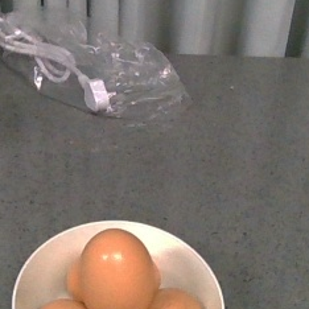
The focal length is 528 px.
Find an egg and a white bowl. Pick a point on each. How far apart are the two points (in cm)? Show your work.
Egg: pixel (118, 274), depth ≈ 27.5 cm
White bowl: pixel (181, 251), depth ≈ 32.7 cm
Gap across the image ≈ 4.2 cm
Depth gap = 32.7 - 27.5 = 5.2 cm
Total distance = √(gap across the image² + depth gap²) = √(4.2² + 5.2²) = 6.7 cm
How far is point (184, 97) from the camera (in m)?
0.55
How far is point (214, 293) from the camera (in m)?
0.30
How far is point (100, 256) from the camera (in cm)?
28.1
